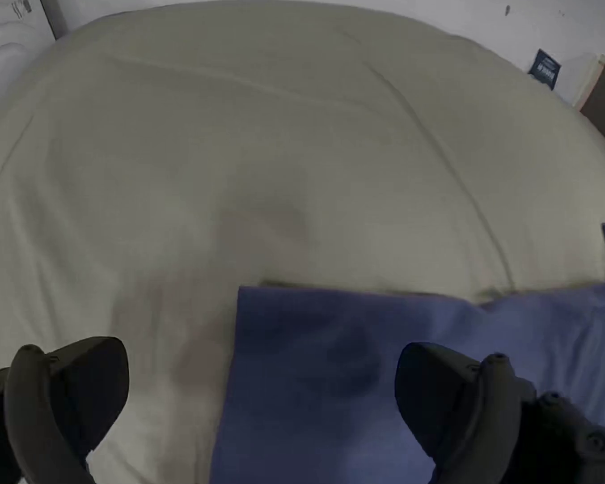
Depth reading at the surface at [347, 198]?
About 13.1 cm
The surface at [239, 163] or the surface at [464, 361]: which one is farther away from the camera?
The surface at [239, 163]
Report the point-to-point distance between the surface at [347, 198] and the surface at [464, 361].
About 9.3 cm
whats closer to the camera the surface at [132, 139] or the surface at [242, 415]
The surface at [242, 415]
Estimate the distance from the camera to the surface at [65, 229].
About 10.1 cm
